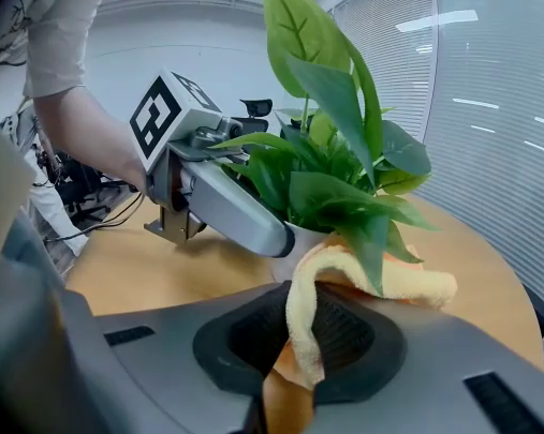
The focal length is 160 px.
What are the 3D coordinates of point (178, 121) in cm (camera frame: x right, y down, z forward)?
(-7.4, -7.0, 10.7)

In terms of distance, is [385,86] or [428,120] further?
[385,86]

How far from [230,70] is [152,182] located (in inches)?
107.70

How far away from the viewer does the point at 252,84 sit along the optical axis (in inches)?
77.01

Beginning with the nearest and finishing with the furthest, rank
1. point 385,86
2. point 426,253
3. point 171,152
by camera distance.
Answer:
1. point 171,152
2. point 426,253
3. point 385,86

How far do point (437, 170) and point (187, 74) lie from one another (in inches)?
118.73

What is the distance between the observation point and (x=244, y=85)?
1.951 metres

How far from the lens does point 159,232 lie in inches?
7.23

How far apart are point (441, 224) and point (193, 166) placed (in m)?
0.586

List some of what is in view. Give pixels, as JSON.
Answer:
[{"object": "yellow cloth", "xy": [311, 302]}]

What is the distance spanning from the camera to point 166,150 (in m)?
0.115

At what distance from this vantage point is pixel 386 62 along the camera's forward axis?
1.899 ft

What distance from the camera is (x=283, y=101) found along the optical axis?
2.059 meters

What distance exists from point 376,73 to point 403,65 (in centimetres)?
21.3

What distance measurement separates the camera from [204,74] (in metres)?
1.801

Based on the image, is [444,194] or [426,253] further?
[444,194]

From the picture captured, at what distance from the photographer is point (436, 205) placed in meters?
0.533

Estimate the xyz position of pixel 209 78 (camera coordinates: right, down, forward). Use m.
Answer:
(-0.987, -1.939, 1.844)
